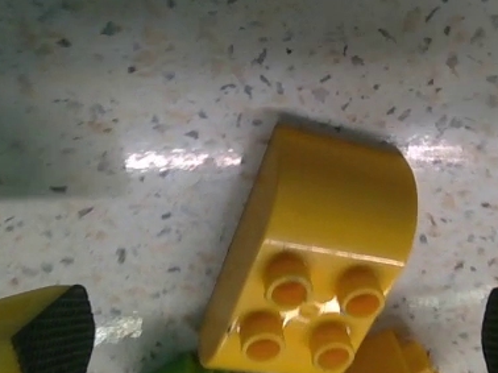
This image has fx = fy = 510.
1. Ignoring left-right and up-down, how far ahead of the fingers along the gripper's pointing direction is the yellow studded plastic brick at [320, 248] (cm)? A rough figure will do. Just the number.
1
